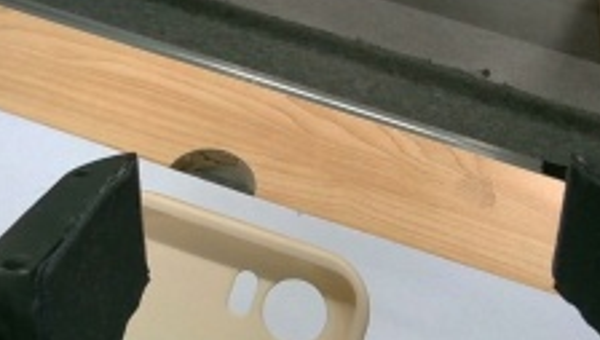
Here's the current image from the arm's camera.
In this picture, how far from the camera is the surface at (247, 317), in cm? 16.5 cm
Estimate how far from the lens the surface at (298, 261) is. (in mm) 158 mm
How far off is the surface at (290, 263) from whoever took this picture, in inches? 6.3 in
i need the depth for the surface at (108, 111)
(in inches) 13.5 in
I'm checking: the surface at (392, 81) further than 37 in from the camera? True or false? True
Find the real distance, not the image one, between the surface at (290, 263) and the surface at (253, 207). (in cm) 13.2 cm
